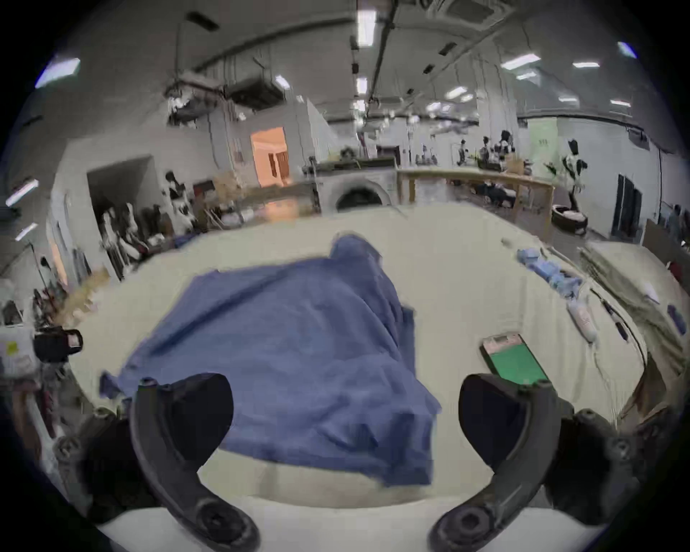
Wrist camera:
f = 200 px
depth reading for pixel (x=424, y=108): 548.8 centimeters
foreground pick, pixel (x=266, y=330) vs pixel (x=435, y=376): Pixel (x=435, y=376)
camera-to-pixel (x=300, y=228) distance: 87.4 centimeters
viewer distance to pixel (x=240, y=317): 37.1 centimeters
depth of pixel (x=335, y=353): 27.1 centimeters
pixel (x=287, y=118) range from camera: 475.9 centimeters
